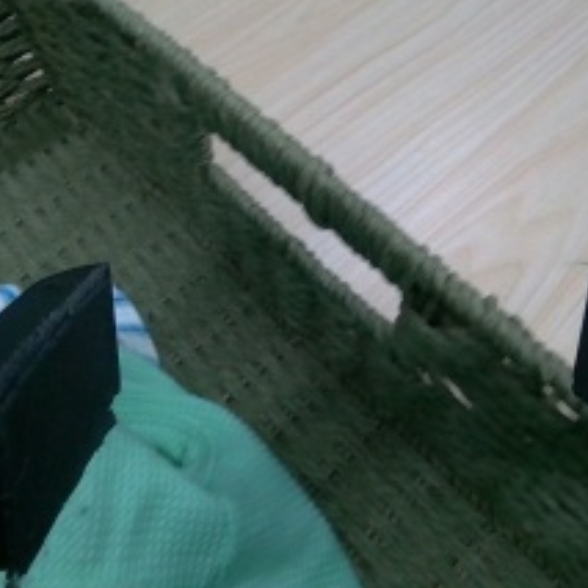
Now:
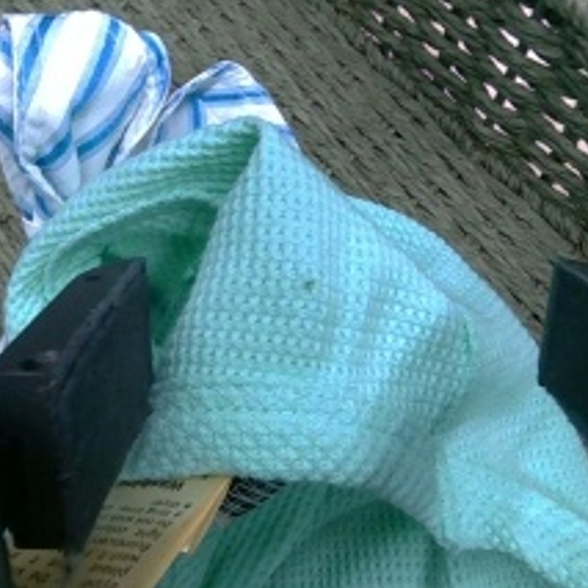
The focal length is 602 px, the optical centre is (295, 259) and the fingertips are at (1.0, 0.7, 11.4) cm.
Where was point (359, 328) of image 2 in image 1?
[129, 533]
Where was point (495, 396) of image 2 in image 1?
[266, 558]
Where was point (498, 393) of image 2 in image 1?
[270, 556]
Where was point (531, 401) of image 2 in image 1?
[308, 556]
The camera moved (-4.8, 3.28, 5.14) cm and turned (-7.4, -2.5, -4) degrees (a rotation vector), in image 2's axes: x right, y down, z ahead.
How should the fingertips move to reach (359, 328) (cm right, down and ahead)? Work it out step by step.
Match in image 1: (129, 533)
Lens distortion: small
With the camera's turn undone = (129, 533) rotated by (7.4, 2.5, 4) degrees = (149, 431)
Shift in x = 149 - 359 = -210 px
Pixels from centre = 149 - 295 = -146 px
Depth = (focal length × move right - pixels from centre × move ahead) / shift = (602 × (-4.8) - (-146) × 5.14) / (-210) = (-2889.6 - (-750.44)) / (-210) = -2139.16 / (-210) = 10.2 cm
Right of the camera = (x - centre x) × depth / focal length = (359 - 295) × 10.2 / 602 = 1.1 cm
Down from the camera = (y - centre y) × depth / focal length = (328 - 259) × 10.2 / 602 = 1.2 cm
Offset = (right, down, depth) - fingertips = (1.1, 1.2, 10.2) - (1.0, 0.7, 11.4) = (0.1, 0.5, -1.2) cm
Is that point where the fingertips would close? yes
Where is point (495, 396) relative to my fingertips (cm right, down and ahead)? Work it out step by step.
Match in image 1: (266, 558)
Lens distortion: small
With the camera's turn undone = (266, 558) rotated by (7.4, 2.5, 4) degrees = (276, 464)
Shift in x = 276 - 495 = -219 px
Pixels from centre = 276 - 295 = -19 px
Depth = (focal length × move right - pixels from centre × move ahead) / shift = (602 × (-4.8) - (-19) × 5.14) / (-219) = (-2889.6 - (-97.66)) / (-219) = -2791.94 / (-219) = 12.7 cm
Right of the camera = (x - centre x) × depth / focal length = (495 - 295) × 12.7 / 602 = 4.2 cm
Down from the camera = (y - centre y) × depth / focal length = (396 - 259) × 12.7 / 602 = 2.9 cm
Offset = (right, down, depth) - fingertips = (4.2, 2.9, 12.7) - (1.0, 0.7, 11.4) = (3.2, 2.2, 1.3) cm
Is that point where the fingertips would close? no
